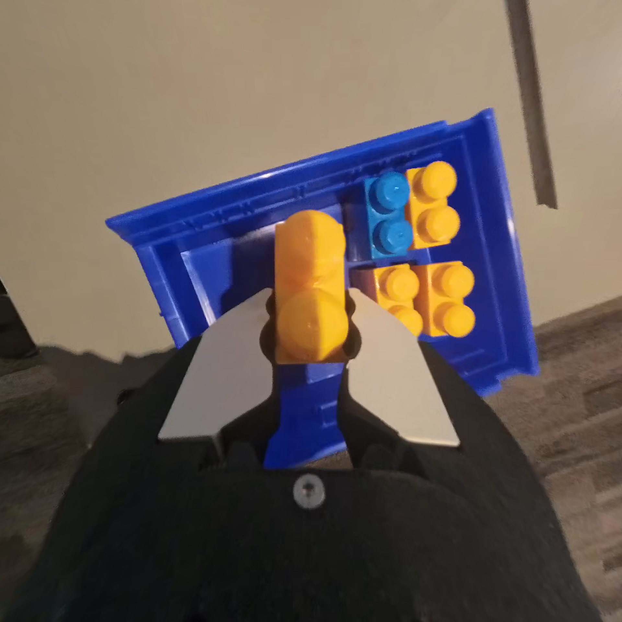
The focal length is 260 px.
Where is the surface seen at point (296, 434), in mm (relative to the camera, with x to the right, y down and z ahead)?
(-13, 112, 238)

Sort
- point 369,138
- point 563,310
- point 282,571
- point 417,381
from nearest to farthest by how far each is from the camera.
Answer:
point 282,571
point 417,381
point 369,138
point 563,310

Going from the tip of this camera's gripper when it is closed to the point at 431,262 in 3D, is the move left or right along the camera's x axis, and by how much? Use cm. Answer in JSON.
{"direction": "right", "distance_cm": 13.8}

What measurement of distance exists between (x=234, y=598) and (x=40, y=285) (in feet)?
1.15

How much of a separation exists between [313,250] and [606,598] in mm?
2666

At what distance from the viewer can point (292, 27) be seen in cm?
25.5

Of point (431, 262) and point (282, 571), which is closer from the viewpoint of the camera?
point (282, 571)

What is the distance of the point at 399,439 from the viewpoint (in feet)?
0.20

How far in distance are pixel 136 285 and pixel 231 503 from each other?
0.29 m

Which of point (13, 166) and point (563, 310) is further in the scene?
point (563, 310)

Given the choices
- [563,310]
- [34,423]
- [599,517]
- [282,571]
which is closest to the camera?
[282,571]

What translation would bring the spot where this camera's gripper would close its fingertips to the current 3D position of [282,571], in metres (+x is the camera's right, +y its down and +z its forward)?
(-0.004, 0.049, -0.104)

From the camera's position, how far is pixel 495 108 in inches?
11.31

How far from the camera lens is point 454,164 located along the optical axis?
0.23 m

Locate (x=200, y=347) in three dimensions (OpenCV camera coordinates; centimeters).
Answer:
(-3.7, 1.2, 8.8)

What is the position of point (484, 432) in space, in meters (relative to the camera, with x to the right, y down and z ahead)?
(0.043, 0.030, 0.064)

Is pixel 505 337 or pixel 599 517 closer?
pixel 505 337

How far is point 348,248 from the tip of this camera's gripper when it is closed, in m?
0.15

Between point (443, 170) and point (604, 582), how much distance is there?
2513 mm

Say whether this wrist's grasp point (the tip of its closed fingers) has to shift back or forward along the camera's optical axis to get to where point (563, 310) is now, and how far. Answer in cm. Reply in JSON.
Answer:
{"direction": "forward", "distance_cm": 18.8}

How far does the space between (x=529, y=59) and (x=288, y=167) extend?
1.071 ft

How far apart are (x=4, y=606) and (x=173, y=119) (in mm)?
2014

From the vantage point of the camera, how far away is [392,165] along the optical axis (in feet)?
0.74

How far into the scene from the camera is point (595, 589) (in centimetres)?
142.8

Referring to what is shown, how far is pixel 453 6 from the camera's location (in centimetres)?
26.8

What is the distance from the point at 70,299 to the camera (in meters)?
0.27

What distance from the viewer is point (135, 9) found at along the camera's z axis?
0.24 metres
